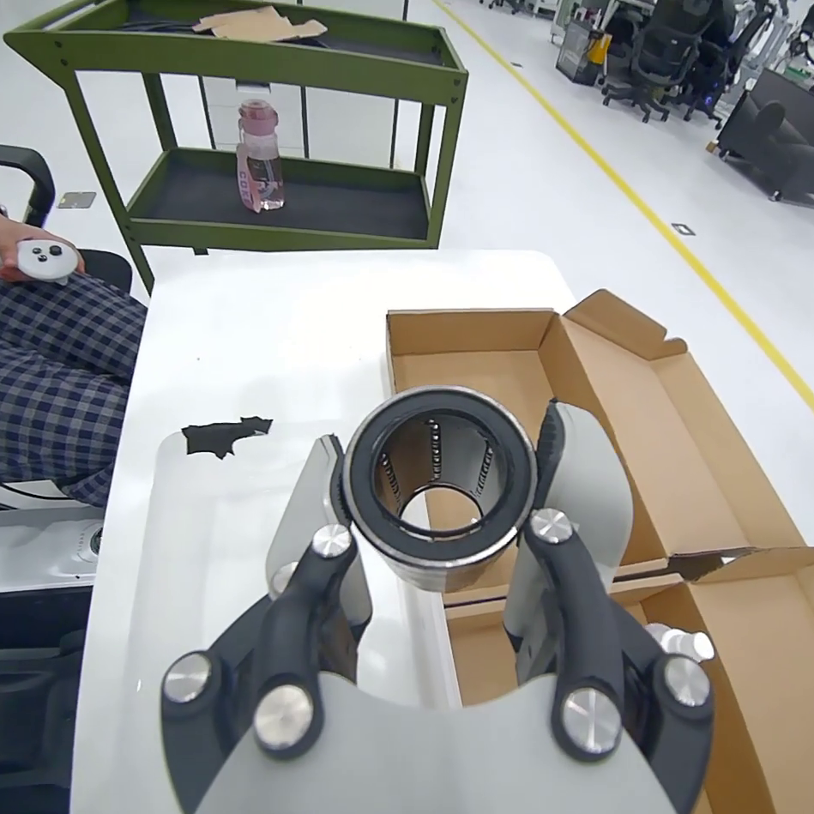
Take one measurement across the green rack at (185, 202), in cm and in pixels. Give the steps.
Physical size ≈ 64.9 cm
Edges: (85, 144), (455, 144)
Size in pixels = 455 - 85 = 370 px
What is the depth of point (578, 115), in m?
2.937
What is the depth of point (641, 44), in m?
2.980
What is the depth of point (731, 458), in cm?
51.2
